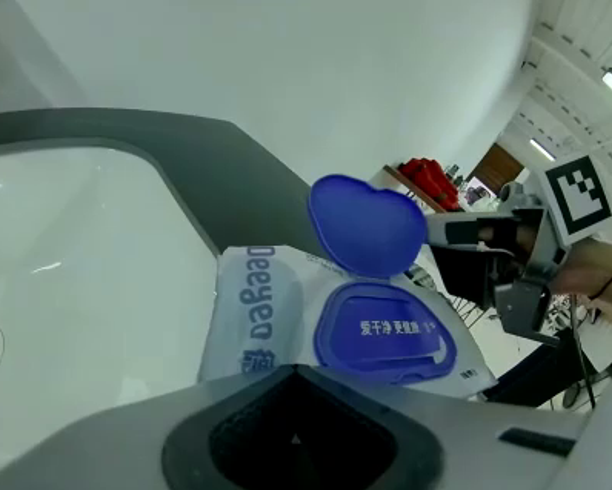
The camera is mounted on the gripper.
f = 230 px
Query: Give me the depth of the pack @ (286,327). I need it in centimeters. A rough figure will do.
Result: 11 centimeters
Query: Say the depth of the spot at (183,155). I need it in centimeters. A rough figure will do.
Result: 22 centimeters
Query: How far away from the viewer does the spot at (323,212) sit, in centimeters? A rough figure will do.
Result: 17 centimeters
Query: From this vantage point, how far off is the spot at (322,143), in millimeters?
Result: 637 millimeters
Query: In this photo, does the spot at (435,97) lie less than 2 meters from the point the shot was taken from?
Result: yep
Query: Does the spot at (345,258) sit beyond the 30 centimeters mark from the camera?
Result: nope
